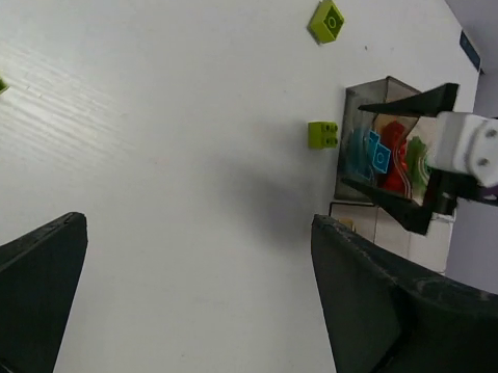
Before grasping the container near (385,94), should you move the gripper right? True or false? True.
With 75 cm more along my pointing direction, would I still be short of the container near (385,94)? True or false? False.
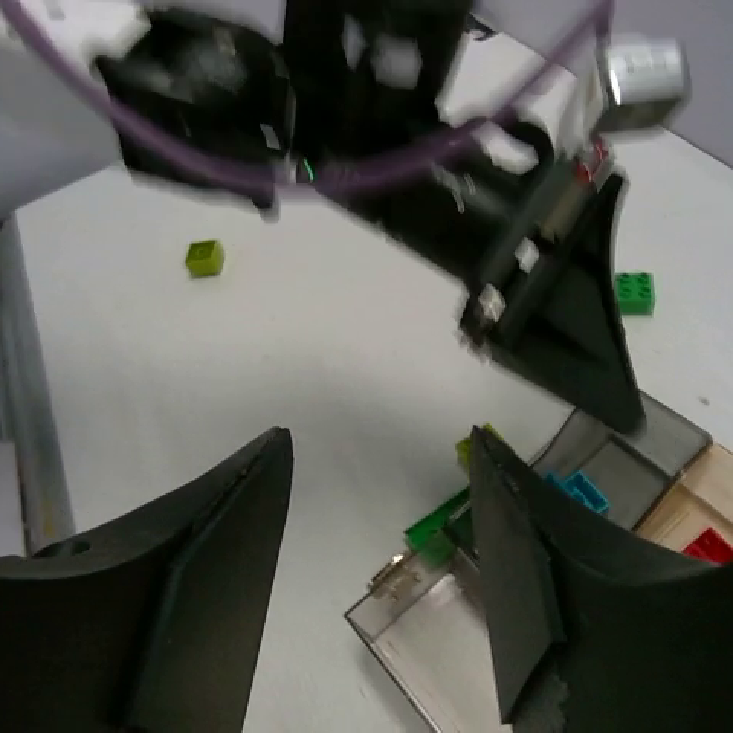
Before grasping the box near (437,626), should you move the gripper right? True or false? True.
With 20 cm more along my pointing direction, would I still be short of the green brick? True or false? True.
